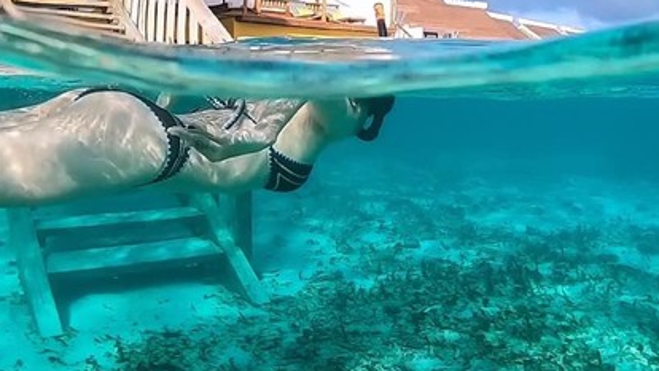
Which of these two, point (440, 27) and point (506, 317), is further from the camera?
point (440, 27)

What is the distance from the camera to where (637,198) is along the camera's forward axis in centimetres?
2586

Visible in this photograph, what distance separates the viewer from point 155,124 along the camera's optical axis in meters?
4.98

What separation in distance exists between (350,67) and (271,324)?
325 centimetres

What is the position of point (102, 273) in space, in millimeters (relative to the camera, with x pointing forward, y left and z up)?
(8863, 2388, -895)

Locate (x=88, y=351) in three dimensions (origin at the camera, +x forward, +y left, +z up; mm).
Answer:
(7922, 2240, -1512)

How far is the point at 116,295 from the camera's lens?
8.94m

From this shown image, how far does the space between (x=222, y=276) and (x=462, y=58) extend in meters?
4.11

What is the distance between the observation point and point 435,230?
1504 cm

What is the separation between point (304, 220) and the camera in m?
15.5

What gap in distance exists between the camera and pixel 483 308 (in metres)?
9.38

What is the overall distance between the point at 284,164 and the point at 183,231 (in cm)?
427

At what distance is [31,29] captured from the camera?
19.9ft

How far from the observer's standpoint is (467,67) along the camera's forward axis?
7171 millimetres

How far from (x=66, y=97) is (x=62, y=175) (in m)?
0.63

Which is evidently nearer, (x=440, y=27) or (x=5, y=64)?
(x=5, y=64)

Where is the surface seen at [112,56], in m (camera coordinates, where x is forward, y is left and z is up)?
(6.47, 1.73, 1.04)

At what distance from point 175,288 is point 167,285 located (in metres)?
0.25

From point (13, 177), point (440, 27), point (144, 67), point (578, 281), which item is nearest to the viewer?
point (13, 177)

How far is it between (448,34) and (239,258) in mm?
16056

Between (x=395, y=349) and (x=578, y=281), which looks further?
(x=578, y=281)

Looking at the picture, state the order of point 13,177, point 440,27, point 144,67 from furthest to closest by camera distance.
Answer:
point 440,27, point 144,67, point 13,177

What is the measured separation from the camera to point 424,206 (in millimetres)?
18776
